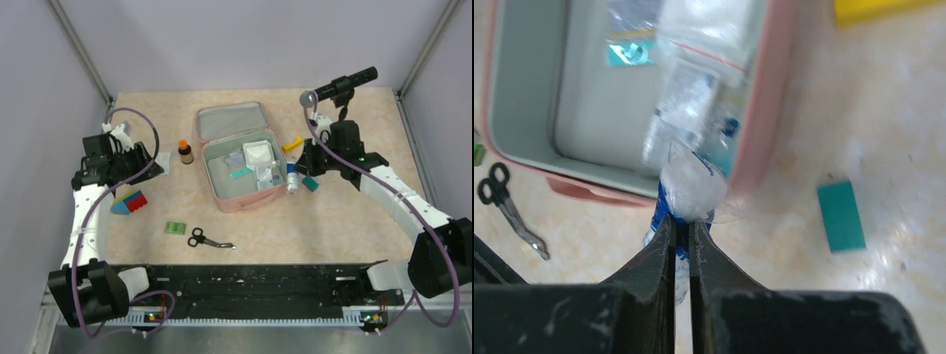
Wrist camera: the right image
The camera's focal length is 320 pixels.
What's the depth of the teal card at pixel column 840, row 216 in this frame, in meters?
Looks like 0.231 m.
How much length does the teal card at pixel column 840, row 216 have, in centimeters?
4.9 cm end to end.
